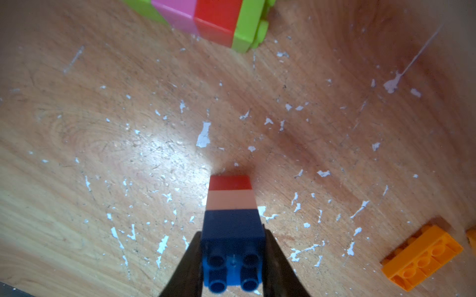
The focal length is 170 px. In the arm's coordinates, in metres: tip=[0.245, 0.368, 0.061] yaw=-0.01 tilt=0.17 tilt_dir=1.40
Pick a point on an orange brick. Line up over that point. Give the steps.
Orange brick: pixel (415, 260)
Spot straight below the gripper: (234, 239)
Gap right in the picture ≈ 0.174 m
Gap up in the picture ≈ -0.067 m
Picture right, in the arm's axes = (cos(yaw), sin(yaw)) = (cos(-0.01), sin(-0.01)) = (1.000, -0.010)
Picture up, in the arm's axes = (-sin(yaw), cos(yaw)) = (0.010, 1.000)
Move = gap right × picture right + gap up × picture up = 0.174 × (1.000, -0.010) + (-0.067) × (0.010, 1.000) = (0.173, -0.069) m
Target = tip + move = (0.245, 0.368) + (0.173, -0.069) = (0.418, 0.299) m
Length of the move = √(0.173² + (-0.069)²) = 0.186 m
Lined up to begin with (within 0.02 m)? 0.186 ≥ 0.02, so no
